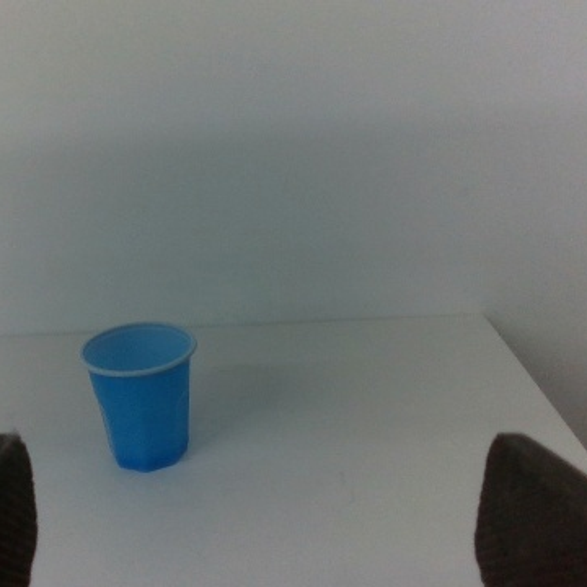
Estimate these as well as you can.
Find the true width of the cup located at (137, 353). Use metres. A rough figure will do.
The cup located at (137, 353): about 0.05 metres.

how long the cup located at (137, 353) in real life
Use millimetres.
Approximately 92 millimetres.

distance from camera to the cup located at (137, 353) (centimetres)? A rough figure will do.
Maybe 47 centimetres.

